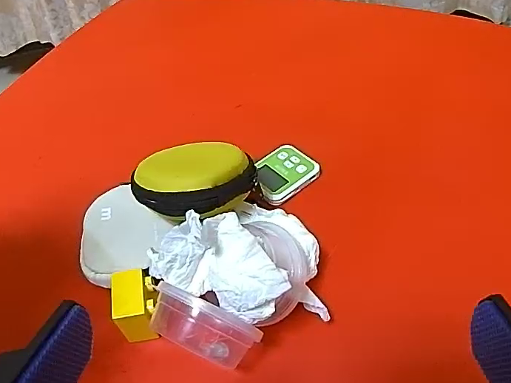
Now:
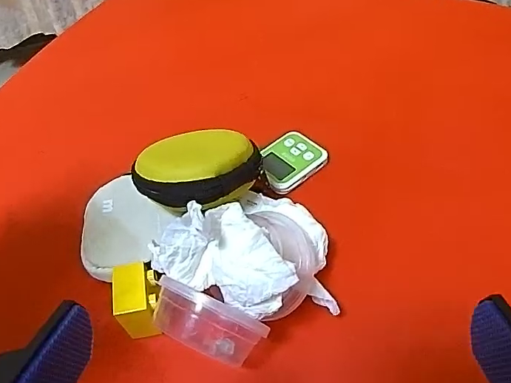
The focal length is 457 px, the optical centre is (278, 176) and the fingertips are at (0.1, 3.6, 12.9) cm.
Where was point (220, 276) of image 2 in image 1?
[216, 282]
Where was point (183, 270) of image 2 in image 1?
[180, 276]
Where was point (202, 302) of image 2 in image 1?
[198, 307]
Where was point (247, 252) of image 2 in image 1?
[242, 260]
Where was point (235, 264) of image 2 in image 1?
[230, 271]
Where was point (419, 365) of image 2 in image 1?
[410, 370]
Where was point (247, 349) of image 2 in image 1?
[241, 352]
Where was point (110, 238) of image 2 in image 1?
[109, 245]
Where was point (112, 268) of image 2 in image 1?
[110, 273]
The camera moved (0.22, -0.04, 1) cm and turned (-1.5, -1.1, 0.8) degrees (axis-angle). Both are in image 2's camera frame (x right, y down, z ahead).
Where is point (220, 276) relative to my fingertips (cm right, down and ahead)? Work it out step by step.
Match in image 1: (216, 282)
Lens distortion: small
Corrected for the turn = (216, 282) rotated by (1.5, 1.1, -0.8) degrees = (227, 270)
Disparity in x = 227 - 220 = 7 px, too small to triangulate
Depth: about 20.2 cm
Right of the camera: about -2.6 cm
Down from the camera: about 4.6 cm
From the fingertips = (right, down, depth) - fingertips = (-2.6, 4.6, 20.2) - (0.1, 3.6, 12.9) = (-2.7, 1.0, 7.3) cm
Is that point where the fingertips would close? no
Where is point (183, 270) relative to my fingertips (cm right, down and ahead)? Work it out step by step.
Match in image 1: (180, 276)
Lens distortion: small
Corrected for the turn = (180, 276) rotated by (1.5, 1.1, -0.8) degrees = (191, 264)
Disparity in x = 191 - 183 = 8 px, too small to triangulate
Depth: about 21.0 cm
Right of the camera: about -4.5 cm
Down from the camera: about 4.5 cm
From the fingertips = (right, down, depth) - fingertips = (-4.5, 4.5, 21.0) - (0.1, 3.6, 12.9) = (-4.6, 0.9, 8.1) cm
Is that point where the fingertips would close? no
